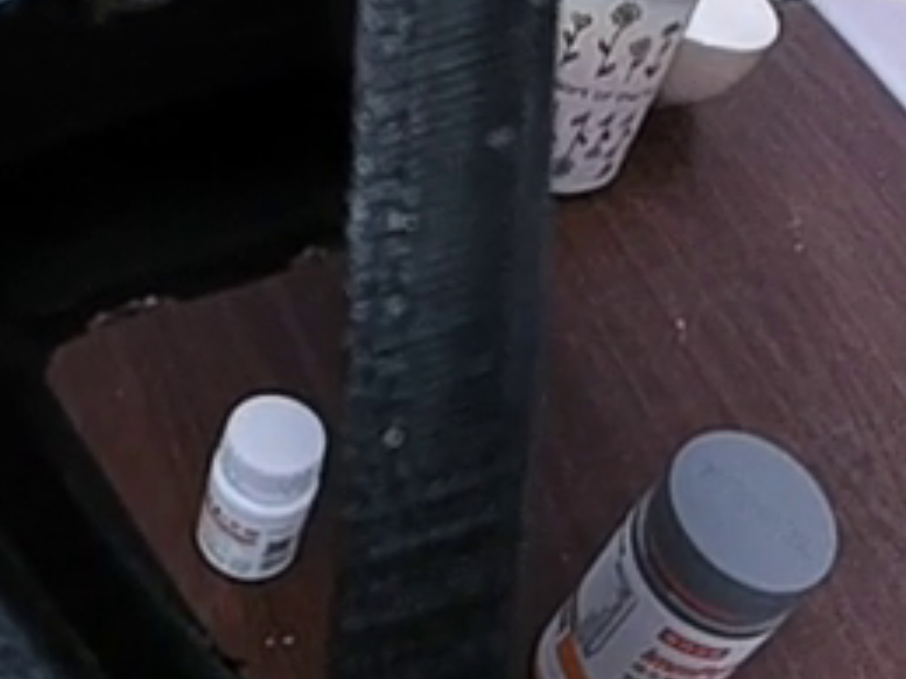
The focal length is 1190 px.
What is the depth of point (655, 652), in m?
0.32
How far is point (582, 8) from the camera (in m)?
0.44
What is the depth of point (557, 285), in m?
0.49
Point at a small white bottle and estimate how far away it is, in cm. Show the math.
Location: (267, 467)
Edges: (210, 471), (313, 505)
Apparent size = √((313 - 210)² + (505 - 471)²) = 108 px
Real size ≈ 3.2 cm
Distance from the camera = focal length × real size / apparent size = 1190 × 3.2 / 108 = 35.3 cm
